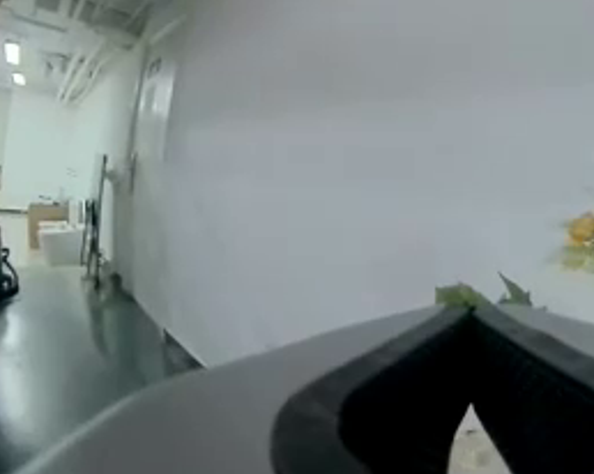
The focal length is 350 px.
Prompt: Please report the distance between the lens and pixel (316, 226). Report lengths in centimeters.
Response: 119.2 centimeters

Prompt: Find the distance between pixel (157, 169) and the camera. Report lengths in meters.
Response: 2.526 meters

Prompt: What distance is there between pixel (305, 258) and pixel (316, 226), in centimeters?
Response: 12.6 centimeters

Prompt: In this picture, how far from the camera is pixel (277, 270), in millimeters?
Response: 1387 millimeters

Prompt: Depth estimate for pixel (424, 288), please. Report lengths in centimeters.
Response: 86.5 centimeters

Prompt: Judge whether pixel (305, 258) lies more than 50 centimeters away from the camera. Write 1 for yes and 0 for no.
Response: 1

